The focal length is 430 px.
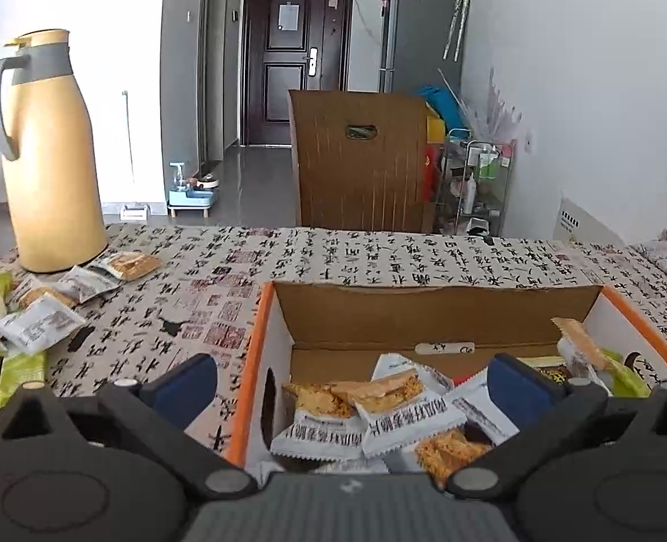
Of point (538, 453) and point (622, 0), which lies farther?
point (622, 0)

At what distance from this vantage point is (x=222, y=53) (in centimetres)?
352.1

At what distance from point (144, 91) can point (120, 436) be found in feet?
9.064

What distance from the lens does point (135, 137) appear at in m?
2.445

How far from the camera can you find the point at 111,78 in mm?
2247

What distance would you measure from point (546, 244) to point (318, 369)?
473 millimetres

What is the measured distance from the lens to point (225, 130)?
399.9 cm

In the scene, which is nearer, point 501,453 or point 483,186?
point 501,453

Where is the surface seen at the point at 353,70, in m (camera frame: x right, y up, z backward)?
(0.198, 2.188, -4.278)

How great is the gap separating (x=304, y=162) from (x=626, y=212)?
99.0cm

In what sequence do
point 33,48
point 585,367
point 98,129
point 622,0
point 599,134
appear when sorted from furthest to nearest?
point 98,129
point 599,134
point 622,0
point 33,48
point 585,367

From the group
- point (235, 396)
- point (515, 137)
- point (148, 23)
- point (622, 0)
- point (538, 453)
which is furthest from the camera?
point (148, 23)

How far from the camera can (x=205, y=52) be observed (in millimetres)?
3285

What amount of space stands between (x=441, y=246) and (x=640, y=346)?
13.44 inches

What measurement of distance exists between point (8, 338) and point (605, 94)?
161.9 cm

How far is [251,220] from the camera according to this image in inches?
104.73

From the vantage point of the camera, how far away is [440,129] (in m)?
2.437

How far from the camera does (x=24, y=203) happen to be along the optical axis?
1.421 feet

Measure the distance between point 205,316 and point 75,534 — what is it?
0.393 metres

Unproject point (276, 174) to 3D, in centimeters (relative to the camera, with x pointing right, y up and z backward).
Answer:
(-49.7, 83.3, -359.1)

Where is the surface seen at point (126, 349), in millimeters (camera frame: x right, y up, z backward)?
(-196, -75, -366)

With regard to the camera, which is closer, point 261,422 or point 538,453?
point 538,453

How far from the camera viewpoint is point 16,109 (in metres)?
0.382
